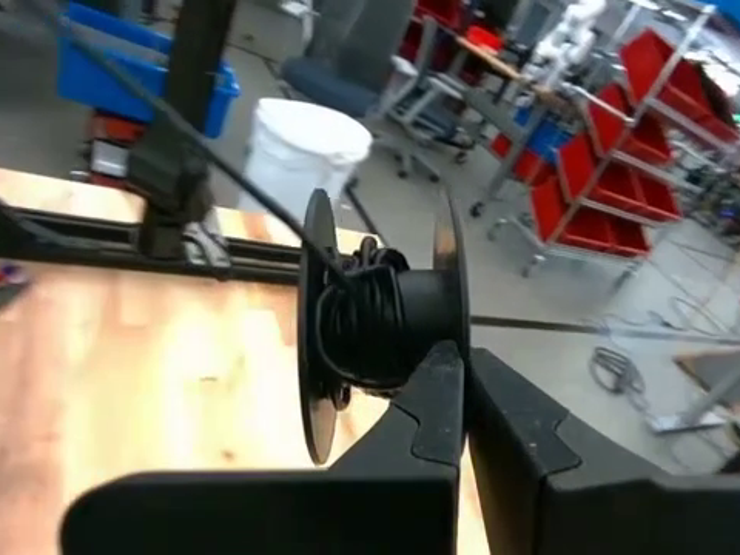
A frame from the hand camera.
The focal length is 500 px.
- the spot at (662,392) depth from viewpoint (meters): 2.67
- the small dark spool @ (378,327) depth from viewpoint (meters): 0.12
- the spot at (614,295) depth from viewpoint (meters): 3.58
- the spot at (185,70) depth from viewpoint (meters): 0.52
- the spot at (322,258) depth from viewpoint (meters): 0.12
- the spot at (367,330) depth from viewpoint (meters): 0.12
